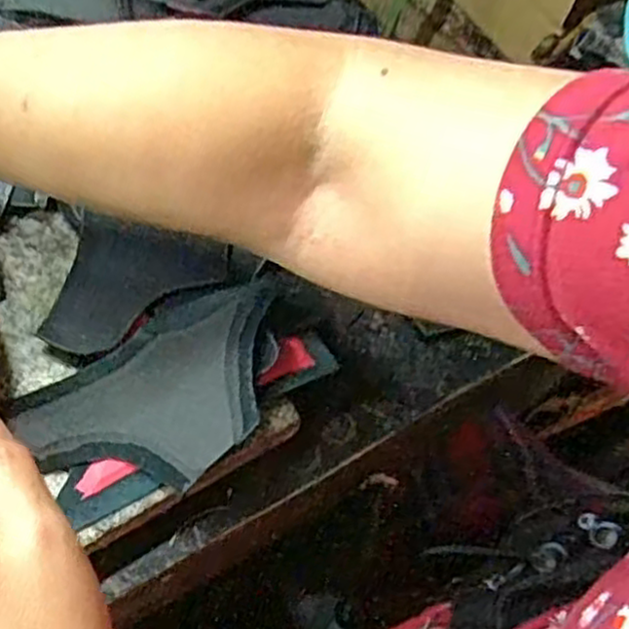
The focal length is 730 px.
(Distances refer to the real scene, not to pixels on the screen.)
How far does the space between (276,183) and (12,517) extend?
16.4 centimetres

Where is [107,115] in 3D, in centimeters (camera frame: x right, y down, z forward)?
(-8.1, -7.5, 29.6)

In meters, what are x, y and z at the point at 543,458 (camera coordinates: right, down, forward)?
(0.129, 0.086, 0.452)

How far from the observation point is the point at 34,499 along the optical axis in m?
0.200

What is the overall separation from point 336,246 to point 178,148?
2.77 inches

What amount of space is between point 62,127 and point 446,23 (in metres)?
0.893

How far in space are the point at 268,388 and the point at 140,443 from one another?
0.071m

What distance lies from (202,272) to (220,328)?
0.037 metres

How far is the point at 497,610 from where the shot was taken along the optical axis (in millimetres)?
405

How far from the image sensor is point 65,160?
307 mm

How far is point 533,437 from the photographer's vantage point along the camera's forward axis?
1.475 ft

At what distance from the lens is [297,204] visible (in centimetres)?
30.5

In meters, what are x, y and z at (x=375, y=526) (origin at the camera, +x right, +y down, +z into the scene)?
(0.039, 0.137, 0.475)

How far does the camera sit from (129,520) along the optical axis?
0.313m

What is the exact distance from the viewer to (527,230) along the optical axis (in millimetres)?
243

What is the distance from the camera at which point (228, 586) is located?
18.47 inches

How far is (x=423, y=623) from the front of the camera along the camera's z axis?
1.394 feet

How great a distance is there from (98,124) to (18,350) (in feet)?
0.392
